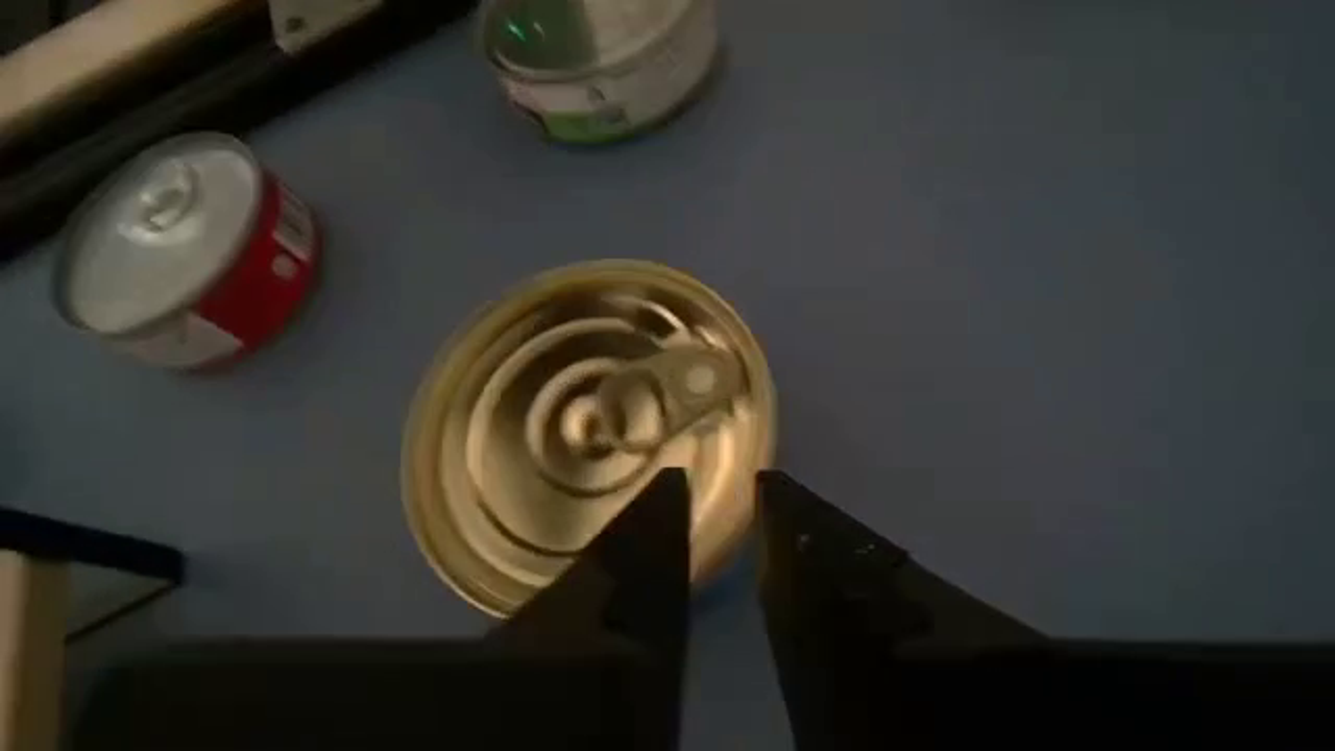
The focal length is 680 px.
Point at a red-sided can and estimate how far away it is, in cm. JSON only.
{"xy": [192, 236], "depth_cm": 22.7}
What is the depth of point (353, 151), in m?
0.274
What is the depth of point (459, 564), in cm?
13.8
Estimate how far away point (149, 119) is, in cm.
30.1
